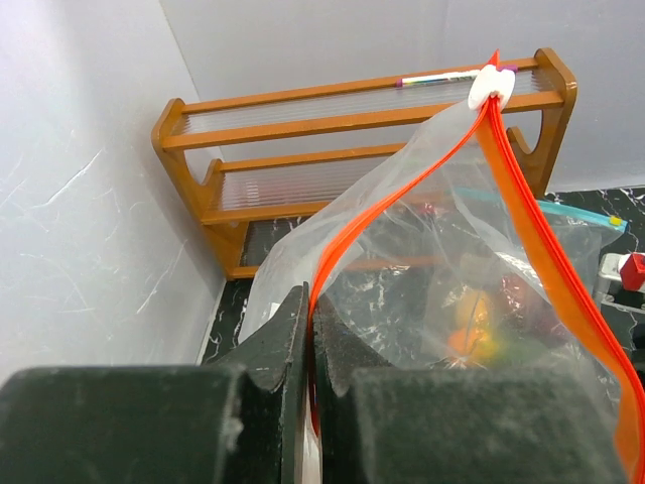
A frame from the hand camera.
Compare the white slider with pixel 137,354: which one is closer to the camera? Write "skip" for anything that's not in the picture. The white slider, by the look of it.
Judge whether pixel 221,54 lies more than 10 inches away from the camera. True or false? True
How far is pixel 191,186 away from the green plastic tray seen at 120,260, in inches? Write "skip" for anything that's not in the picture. skip
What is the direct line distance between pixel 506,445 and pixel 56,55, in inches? They're about 19.8 inches apart.
